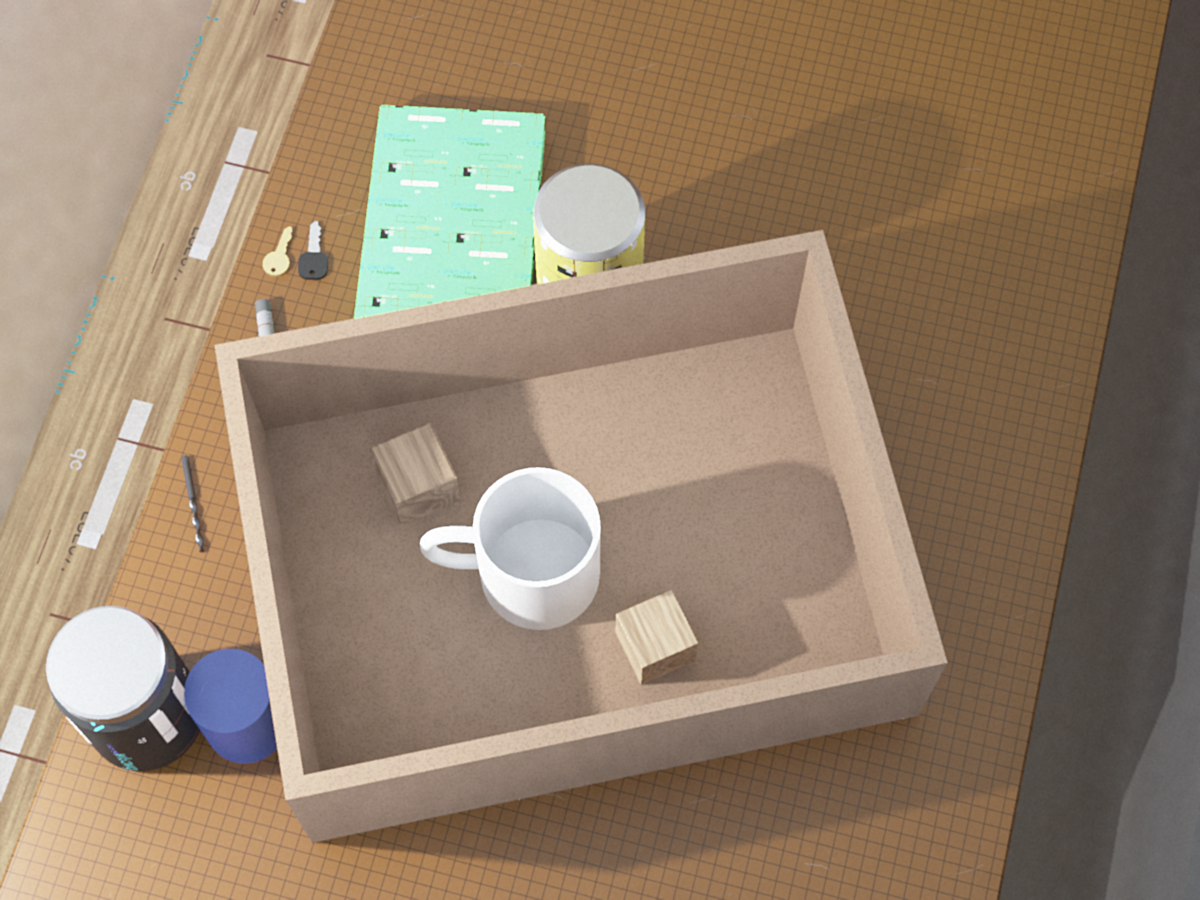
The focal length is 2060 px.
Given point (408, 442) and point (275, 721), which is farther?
point (408, 442)

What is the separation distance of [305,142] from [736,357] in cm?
35.7

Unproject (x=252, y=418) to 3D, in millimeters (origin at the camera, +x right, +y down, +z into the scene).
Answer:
(-226, -21, 1342)

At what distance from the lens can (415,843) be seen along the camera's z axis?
4.306 ft

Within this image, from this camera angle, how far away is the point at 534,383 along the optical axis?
143.2cm

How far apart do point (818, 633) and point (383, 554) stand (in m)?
0.29

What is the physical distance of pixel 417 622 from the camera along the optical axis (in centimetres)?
136.6

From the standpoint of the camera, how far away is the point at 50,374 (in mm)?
2100

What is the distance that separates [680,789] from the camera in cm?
132.6

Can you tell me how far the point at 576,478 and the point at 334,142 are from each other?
32.0cm

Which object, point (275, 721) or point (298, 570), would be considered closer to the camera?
point (275, 721)

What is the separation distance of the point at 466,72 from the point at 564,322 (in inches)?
10.66

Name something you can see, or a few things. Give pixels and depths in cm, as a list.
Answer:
- block (415, 474): 135.9 cm
- book (449, 206): 146.6 cm

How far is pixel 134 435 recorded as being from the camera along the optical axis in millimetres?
2105

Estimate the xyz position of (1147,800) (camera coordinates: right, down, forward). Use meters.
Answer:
(0.339, 0.217, 1.278)

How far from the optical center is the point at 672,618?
1.32m

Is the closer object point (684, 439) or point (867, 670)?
point (867, 670)

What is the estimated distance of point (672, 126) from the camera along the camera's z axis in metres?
1.51
